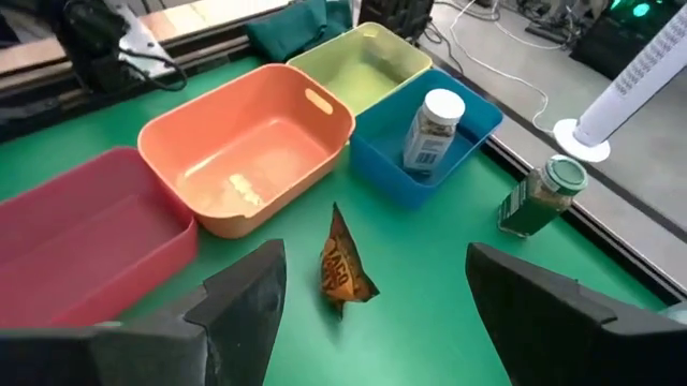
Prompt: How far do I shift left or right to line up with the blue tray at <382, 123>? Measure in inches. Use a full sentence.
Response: The lateral shift required before the jaws line up with the blue tray at <382, 123> is 1.5 in right.

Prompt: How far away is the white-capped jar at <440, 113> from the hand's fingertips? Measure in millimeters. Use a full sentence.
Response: The white-capped jar at <440, 113> lies roughly 297 mm from the fingertips.

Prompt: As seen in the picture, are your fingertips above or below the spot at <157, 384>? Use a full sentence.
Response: In the picture, the fingertips are above the spot at <157, 384>.

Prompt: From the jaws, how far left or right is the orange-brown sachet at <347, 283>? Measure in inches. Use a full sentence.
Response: Compared with the fingertips, the orange-brown sachet at <347, 283> sits off to the side by 0.4 in left.

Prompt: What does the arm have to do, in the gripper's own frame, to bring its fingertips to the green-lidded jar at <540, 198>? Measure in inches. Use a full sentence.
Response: The hand-frame displacement from the fingertips to the green-lidded jar at <540, 198> is 7.5 in right, 2.9 in down and 9.5 in forward.

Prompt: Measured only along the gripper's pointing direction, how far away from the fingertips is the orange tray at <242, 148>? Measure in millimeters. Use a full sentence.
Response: For the fingertips to be even with the orange tray at <242, 148>, the arm must advance 340 mm.

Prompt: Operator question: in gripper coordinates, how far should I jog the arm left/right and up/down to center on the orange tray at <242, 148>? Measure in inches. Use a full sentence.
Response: The alignment correction needed for the orange tray at <242, 148> in the tool frame is 5.7 in left and 1.7 in down.

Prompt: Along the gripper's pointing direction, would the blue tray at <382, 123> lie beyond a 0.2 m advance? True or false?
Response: true

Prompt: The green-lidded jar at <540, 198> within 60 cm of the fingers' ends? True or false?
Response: true

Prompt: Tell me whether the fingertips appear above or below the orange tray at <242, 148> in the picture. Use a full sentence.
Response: The fingertips appear below the orange tray at <242, 148> in the picture.

